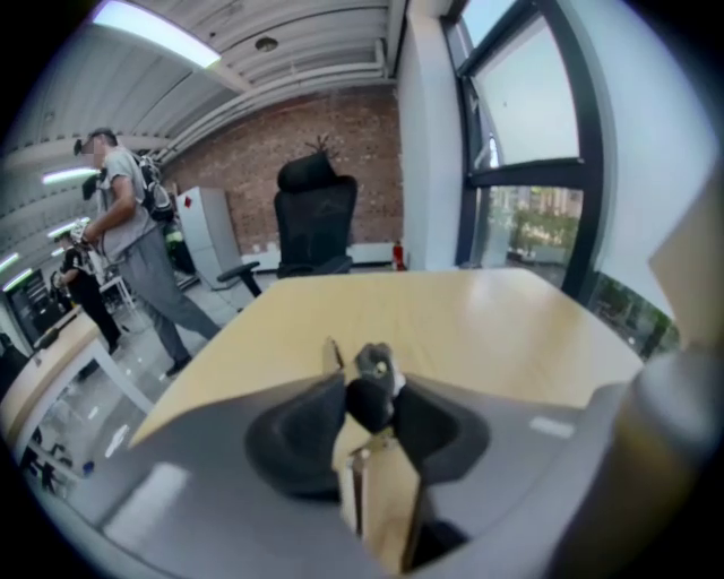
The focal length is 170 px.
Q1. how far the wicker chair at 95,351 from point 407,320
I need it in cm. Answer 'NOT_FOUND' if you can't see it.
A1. NOT_FOUND

